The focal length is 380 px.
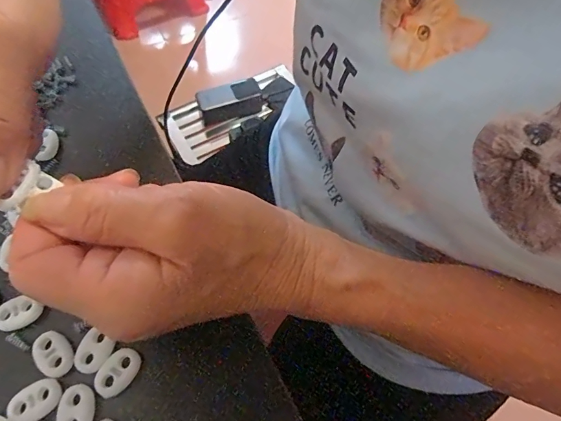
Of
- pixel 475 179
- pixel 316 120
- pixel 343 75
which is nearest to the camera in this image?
pixel 475 179

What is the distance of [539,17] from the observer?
13.1 centimetres

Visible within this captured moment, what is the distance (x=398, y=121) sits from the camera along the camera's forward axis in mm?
183

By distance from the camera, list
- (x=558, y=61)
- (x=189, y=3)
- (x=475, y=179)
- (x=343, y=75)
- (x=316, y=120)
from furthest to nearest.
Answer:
(x=189, y=3), (x=316, y=120), (x=343, y=75), (x=475, y=179), (x=558, y=61)

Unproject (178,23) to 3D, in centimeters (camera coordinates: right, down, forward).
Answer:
(-39.1, -71.3, 145.9)

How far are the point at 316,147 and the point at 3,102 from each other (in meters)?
0.21

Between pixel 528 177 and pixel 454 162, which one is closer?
pixel 528 177

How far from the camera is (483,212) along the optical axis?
0.521 ft

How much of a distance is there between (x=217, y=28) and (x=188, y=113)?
0.91 meters

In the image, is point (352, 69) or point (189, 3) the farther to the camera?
point (189, 3)

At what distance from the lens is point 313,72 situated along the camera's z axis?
9.17 inches

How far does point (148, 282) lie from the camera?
0.13 meters

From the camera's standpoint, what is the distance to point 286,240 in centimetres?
15.6

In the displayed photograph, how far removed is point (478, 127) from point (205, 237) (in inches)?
4.37

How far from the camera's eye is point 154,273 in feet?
0.43

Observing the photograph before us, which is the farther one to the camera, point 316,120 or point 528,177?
point 316,120

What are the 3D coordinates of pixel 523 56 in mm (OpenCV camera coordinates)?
(84, -53, 135)

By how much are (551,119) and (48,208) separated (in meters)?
0.18

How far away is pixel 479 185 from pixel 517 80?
40 mm

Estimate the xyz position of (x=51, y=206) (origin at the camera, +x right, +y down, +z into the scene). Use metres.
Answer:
(-0.088, -0.002, 0.145)

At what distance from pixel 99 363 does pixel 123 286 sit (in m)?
0.07

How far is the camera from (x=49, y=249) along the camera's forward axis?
0.14 metres

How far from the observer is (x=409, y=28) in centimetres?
17.0
